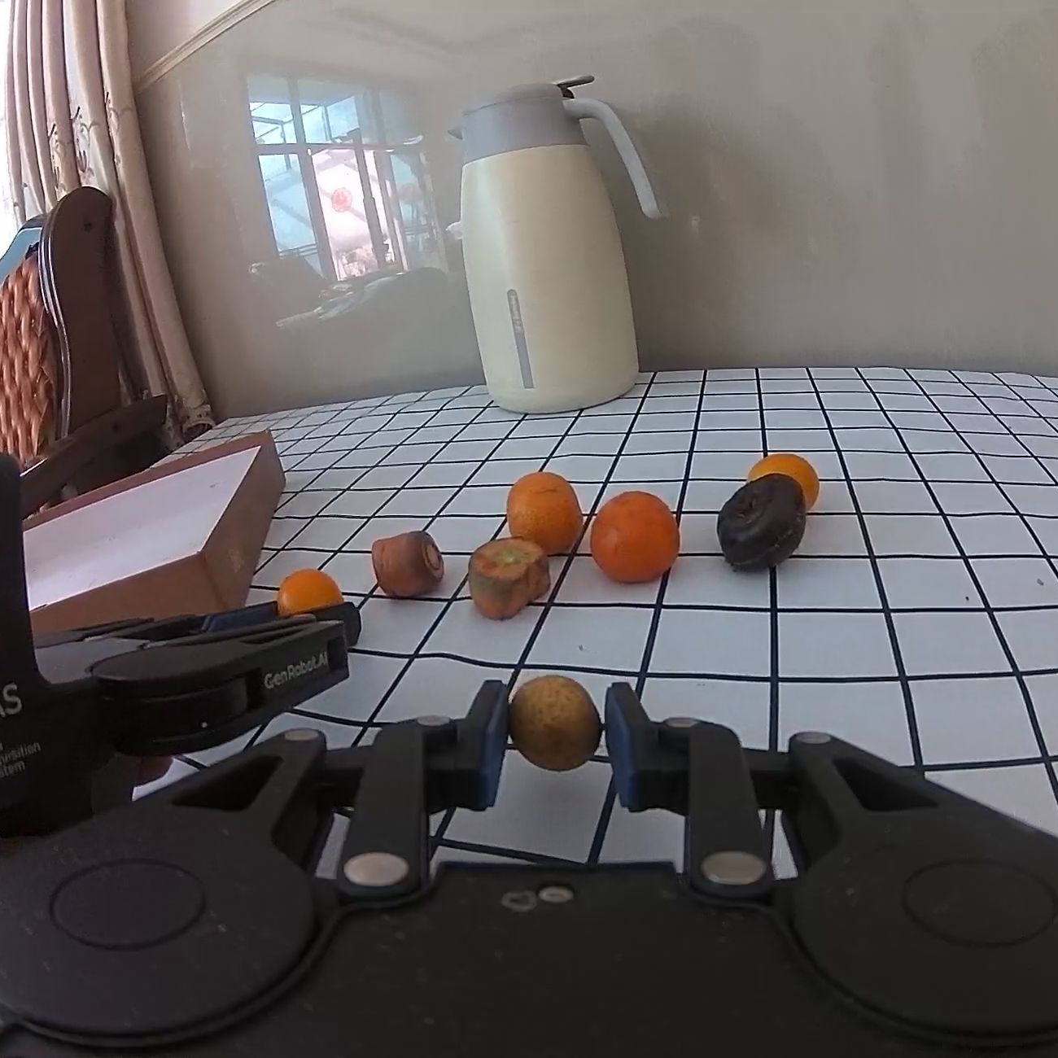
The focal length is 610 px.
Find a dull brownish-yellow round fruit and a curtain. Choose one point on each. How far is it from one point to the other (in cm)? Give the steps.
Dull brownish-yellow round fruit: pixel (554, 721), depth ≈ 12.3 cm
Curtain: pixel (124, 163), depth ≈ 52.6 cm
Offset in the image plane ≈ 80.9 cm
Depth offset = 52.6 − 12.3 = 40.3 cm
Distance = √(offset in the image plane² + depth offset²) = √(80.9² + 40.3²) = 90.4 cm
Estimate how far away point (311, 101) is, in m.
0.499
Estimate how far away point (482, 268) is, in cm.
43.7
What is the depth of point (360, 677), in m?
0.234
